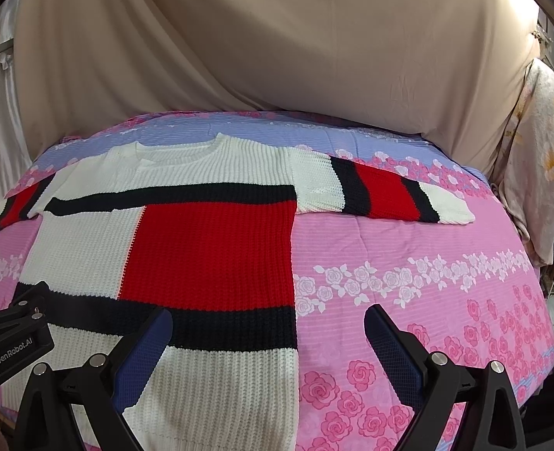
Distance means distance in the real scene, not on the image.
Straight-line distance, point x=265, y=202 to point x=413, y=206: 279 millimeters.
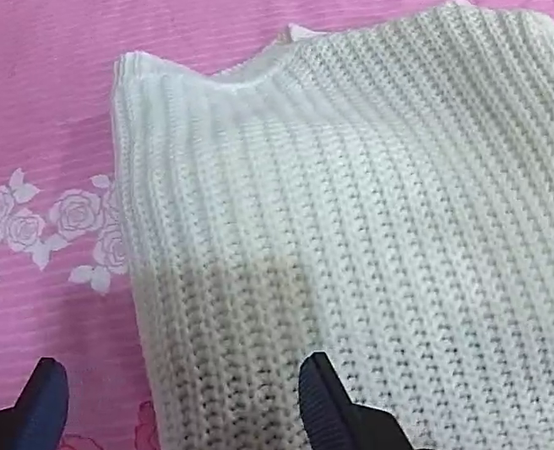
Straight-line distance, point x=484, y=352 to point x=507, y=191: 60 millimeters.
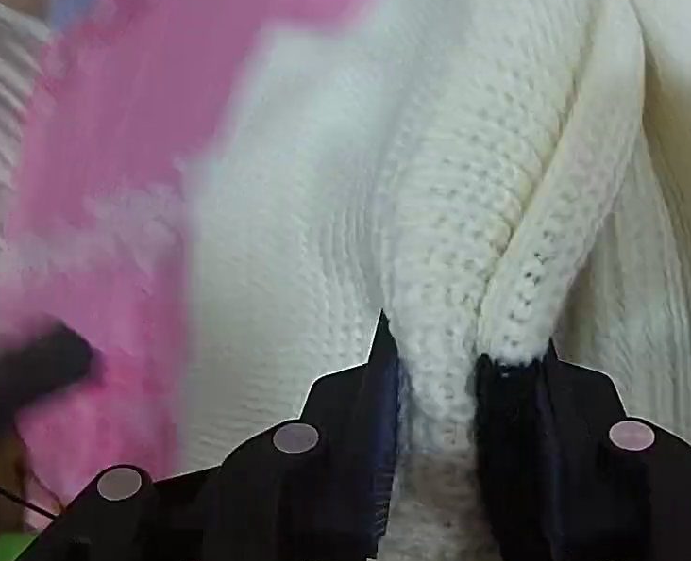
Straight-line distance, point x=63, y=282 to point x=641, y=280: 503 millimeters.
